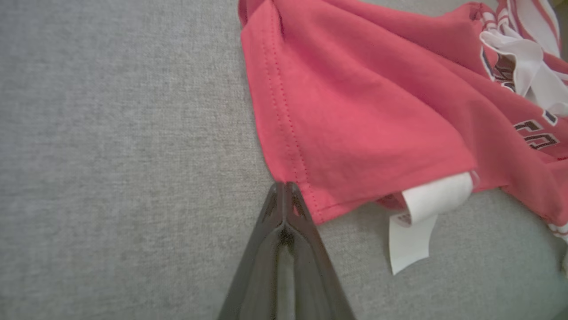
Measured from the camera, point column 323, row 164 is 9.7 centimeters away.
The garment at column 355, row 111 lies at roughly 9.9 centimeters from the camera.
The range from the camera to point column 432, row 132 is 9.0 centimeters.
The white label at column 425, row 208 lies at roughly 8.4 centimeters from the camera.
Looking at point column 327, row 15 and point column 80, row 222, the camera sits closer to point column 80, row 222.
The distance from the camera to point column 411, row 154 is 8.6 centimeters.
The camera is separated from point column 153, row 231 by 8.1 centimeters.
